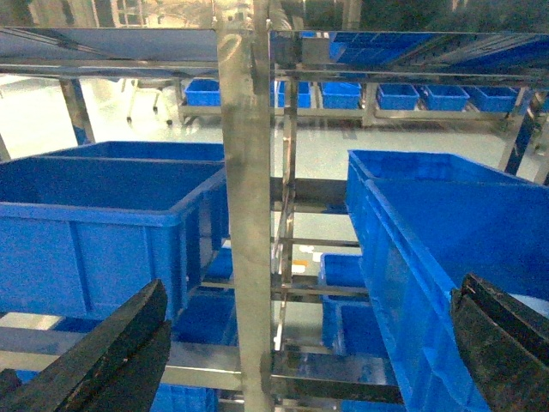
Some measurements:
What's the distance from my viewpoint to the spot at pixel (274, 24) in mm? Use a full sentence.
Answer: Relative to the camera, the spot at pixel (274, 24) sits at a depth of 233 millimetres.
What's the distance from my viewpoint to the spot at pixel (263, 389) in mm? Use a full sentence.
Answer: Relative to the camera, the spot at pixel (263, 389) sits at a depth of 433 millimetres.
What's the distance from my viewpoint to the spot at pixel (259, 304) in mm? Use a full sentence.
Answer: Relative to the camera, the spot at pixel (259, 304) sits at a depth of 356 millimetres.
